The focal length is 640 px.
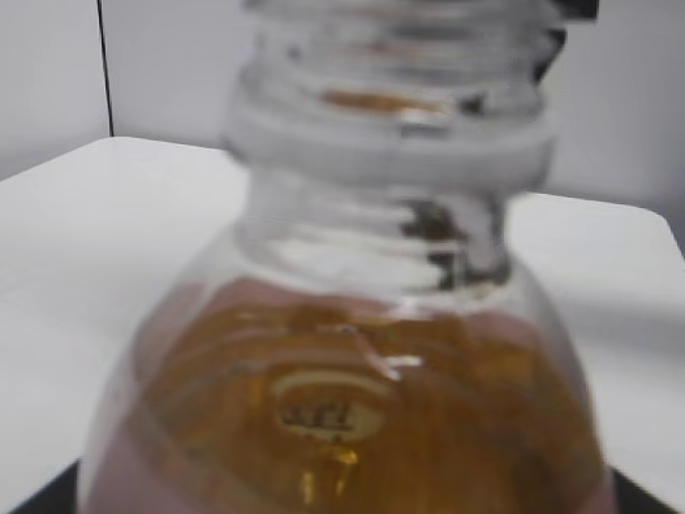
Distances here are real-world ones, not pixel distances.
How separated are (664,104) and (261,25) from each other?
377 millimetres

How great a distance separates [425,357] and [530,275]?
0.15 meters

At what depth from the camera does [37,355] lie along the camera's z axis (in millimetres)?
345

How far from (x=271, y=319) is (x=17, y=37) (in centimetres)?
40.7

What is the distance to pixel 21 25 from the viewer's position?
58.2 centimetres

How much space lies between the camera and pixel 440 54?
1.950 feet

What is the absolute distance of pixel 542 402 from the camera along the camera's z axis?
334 mm

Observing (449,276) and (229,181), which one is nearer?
(449,276)

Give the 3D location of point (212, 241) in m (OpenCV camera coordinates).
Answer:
(-0.098, -0.012, 0.482)

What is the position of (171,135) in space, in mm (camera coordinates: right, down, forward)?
(-190, -134, 705)

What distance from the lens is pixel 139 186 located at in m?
0.58

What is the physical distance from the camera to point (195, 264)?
0.45 metres

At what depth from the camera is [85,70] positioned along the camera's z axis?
0.66m

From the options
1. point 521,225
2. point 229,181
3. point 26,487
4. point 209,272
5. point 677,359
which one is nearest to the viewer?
point 26,487

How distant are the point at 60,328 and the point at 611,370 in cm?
31.6

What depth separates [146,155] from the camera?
0.66 m

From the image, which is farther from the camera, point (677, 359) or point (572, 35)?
point (572, 35)
